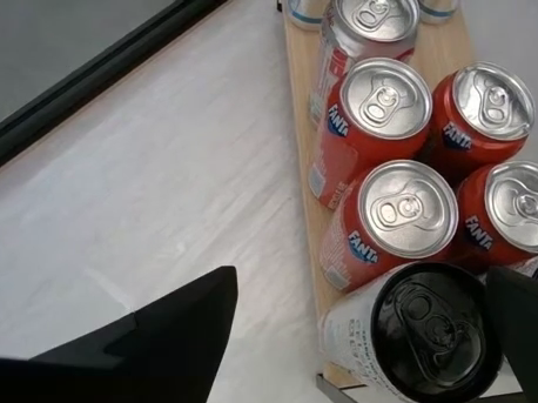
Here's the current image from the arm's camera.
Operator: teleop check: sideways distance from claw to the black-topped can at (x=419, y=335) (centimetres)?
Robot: 2.7 centimeters to the right
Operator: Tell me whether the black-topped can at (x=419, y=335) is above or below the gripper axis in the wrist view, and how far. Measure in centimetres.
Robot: 3.8 centimeters down
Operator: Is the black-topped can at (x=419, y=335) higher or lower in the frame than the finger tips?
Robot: lower
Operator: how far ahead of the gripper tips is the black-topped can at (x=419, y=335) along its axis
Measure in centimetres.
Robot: 2.5 centimeters
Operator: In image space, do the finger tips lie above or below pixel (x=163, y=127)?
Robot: below
